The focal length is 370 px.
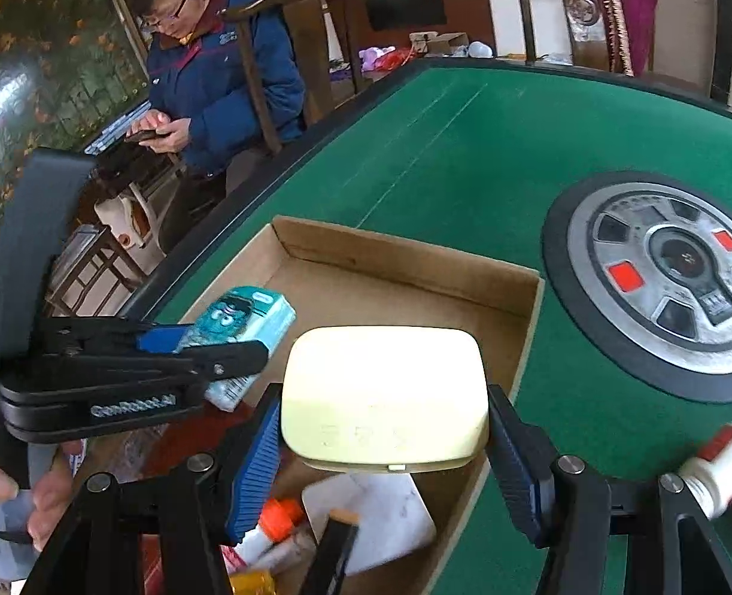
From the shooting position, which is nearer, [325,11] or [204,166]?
[204,166]

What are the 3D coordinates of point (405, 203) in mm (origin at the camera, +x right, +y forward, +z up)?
(34, 312, 82)

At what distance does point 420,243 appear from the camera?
0.214 meters

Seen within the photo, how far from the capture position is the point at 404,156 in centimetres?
36.7

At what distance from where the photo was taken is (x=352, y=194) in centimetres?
34.2

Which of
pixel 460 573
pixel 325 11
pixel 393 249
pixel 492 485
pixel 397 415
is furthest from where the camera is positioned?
pixel 325 11

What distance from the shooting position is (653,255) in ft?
0.672

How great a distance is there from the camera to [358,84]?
0.972 meters

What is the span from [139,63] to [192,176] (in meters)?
2.431

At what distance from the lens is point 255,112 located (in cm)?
76.2

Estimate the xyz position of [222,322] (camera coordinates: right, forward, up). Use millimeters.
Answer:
(-84, 204, -15)

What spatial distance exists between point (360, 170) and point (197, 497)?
0.354 metres

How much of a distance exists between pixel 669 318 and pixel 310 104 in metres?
0.924

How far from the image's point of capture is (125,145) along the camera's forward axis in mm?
1180

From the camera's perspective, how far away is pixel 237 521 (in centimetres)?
6.6

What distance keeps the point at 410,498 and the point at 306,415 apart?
72 millimetres

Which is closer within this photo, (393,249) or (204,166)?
(393,249)

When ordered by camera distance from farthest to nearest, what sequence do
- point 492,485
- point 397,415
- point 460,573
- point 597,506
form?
point 492,485 → point 460,573 → point 397,415 → point 597,506

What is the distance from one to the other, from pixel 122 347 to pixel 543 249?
281mm

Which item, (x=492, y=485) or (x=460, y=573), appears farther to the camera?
(x=492, y=485)

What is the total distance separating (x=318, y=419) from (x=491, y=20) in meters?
2.312

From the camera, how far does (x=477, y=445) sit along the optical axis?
95 mm

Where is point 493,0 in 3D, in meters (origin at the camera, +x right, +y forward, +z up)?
(0.697, 1.471, 1.674)
